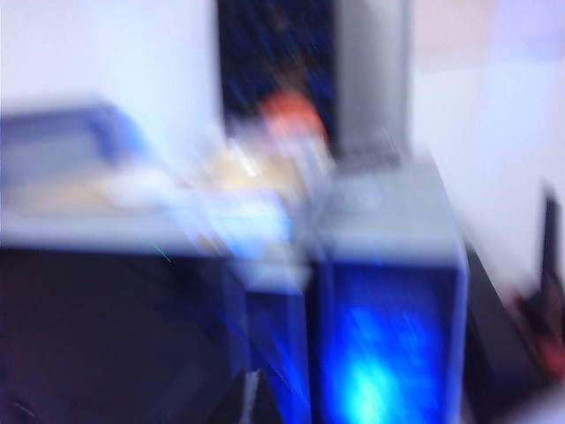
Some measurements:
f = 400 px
How far does the point at (40, 54) lie from the point of view of this shot, in meters? -> 0.899 meters.
Depth-wise, the point at (140, 129) or the point at (221, 103): which comes first? -> The point at (221, 103) is in front.
For this image, is the camera closer to the point at (161, 32) or not, when compared with the point at (272, 28)? -> nope
How far into the scene is the point at (372, 111), counting from the camera, in meters? -> It's roughly 0.815 meters from the lens.
From the point at (221, 103), how far is the point at (298, 97), in meters? -> Around 0.145 meters.
If you stretched a string from the point at (272, 28) straight to the point at (140, 129), how long would it be, in meters? -> Close to 0.386 meters.
Estimate the distance that separates the point at (161, 32) and the point at (372, 111). Use meters. -> Somewhere around 0.466 meters.
Work out how far the point at (298, 97) is from the camera's viewpoint. Use meters. -> The camera is 0.723 meters from the point at (298, 97).
